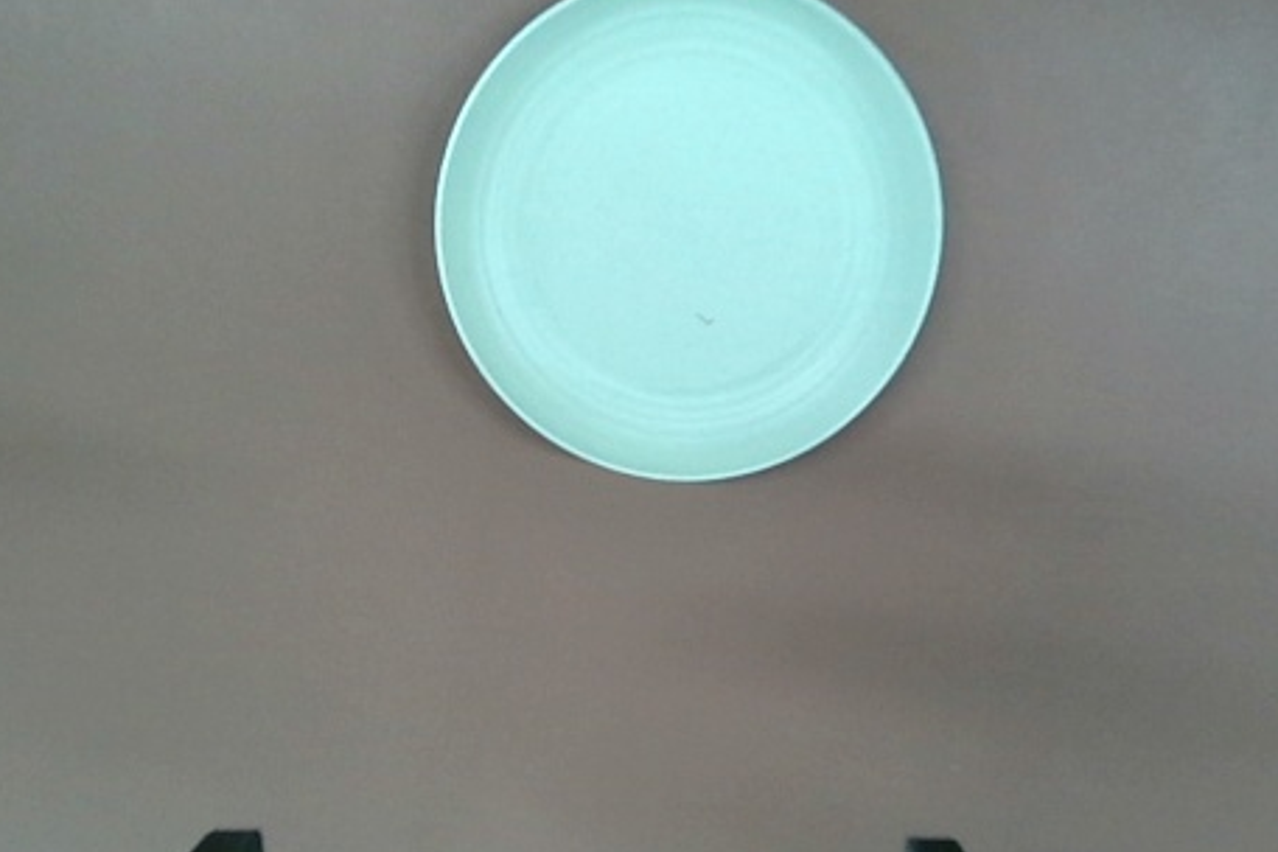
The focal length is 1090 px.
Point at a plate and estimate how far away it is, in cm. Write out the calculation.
Location: (693, 217)
Opposite edges: (438, 224), (940, 224)
Size in pixels = 940 - 438 = 502 px
True size: about 22.4 cm
Depth = focal length * true size / size in pixels = 1090 * 22.4 / 502 = 48.6 cm
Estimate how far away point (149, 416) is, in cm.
52.2
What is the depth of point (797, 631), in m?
0.551
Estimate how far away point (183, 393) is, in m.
0.519
